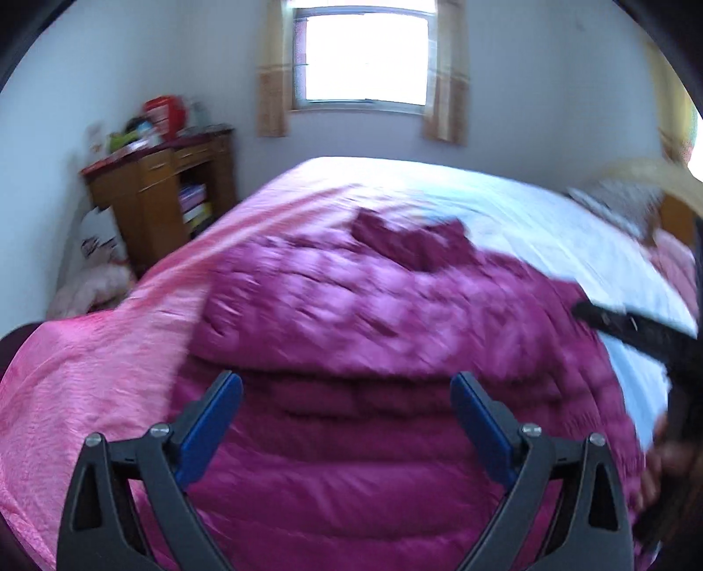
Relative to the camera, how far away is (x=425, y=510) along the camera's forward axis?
0.12m

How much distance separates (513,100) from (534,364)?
2390mm

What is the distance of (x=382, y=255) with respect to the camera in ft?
1.12

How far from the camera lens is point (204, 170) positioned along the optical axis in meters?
1.62

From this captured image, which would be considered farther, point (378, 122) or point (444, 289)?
point (378, 122)

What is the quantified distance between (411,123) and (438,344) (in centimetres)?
207.6

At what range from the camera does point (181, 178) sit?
4.863ft

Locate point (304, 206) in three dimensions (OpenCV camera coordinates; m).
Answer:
(-0.076, -0.181, 0.494)

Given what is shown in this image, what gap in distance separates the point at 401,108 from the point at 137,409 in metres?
2.28

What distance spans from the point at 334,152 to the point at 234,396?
2111mm

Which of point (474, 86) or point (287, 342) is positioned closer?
point (287, 342)

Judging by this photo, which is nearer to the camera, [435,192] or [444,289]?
[444,289]

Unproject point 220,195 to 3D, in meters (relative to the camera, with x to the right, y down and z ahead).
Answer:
(-0.944, -0.799, 1.793)

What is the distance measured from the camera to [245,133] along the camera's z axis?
5.740 feet

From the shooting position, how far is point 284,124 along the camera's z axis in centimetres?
163.2

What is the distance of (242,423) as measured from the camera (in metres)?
0.15

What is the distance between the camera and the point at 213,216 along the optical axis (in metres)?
1.85

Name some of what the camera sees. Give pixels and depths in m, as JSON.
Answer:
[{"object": "magenta quilted puffer jacket", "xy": [374, 330], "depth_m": 0.194}]
